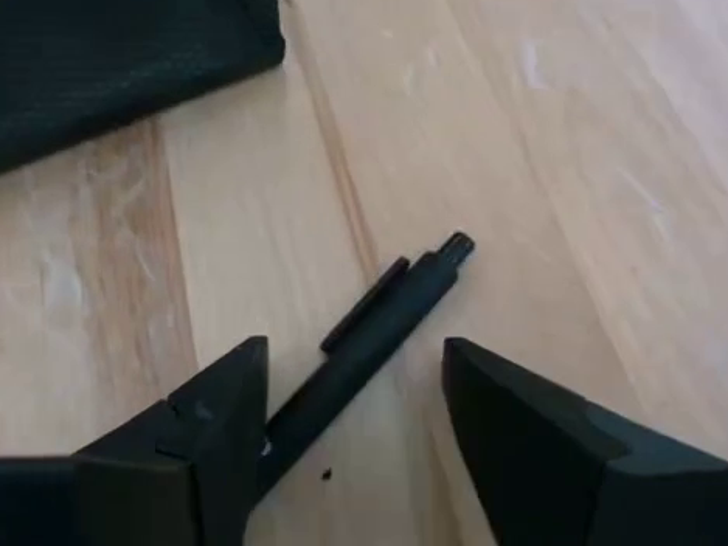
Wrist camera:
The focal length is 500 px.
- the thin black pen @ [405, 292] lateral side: right
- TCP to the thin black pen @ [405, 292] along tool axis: 1.1 cm
